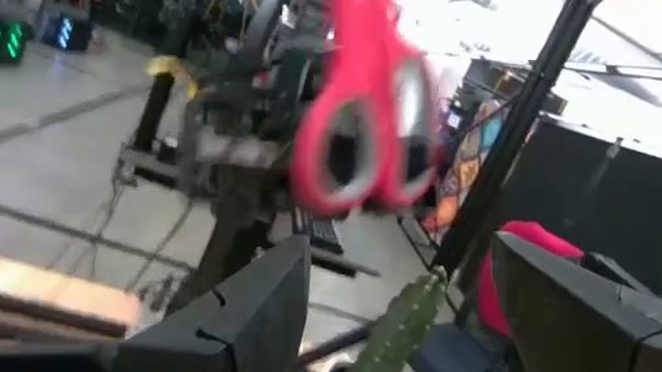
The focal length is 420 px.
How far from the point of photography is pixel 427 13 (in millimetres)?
4656

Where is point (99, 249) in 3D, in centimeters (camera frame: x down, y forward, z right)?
(35.1, 241.8, -127.1)

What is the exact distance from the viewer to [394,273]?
3.810 metres

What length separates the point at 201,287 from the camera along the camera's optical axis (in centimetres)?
68.0

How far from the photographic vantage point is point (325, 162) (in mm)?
167

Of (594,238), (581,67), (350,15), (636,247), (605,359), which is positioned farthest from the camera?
(581,67)

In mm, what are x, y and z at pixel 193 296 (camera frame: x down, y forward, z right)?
(170, 668, -209)

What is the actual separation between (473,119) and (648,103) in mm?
1721

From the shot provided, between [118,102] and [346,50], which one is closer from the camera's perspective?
[346,50]

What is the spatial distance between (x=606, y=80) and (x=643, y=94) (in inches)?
14.28

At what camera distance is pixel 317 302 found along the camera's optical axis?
2.855 metres

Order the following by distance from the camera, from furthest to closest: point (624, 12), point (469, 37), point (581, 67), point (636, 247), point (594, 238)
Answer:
point (469, 37), point (581, 67), point (624, 12), point (594, 238), point (636, 247)

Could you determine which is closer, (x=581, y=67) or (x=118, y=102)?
(x=581, y=67)

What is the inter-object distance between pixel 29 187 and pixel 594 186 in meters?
3.731

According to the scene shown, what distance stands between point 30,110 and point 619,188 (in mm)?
4646

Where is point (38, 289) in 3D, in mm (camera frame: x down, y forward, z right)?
(176, 758, -500)

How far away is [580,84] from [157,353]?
489.4 cm

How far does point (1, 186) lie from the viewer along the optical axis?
2.585m

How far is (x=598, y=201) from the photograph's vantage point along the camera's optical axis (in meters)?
2.810

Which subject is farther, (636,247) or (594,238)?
(594,238)

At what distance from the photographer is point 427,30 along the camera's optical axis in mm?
4725

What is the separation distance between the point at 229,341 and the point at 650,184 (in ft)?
10.607

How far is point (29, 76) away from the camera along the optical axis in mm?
4459
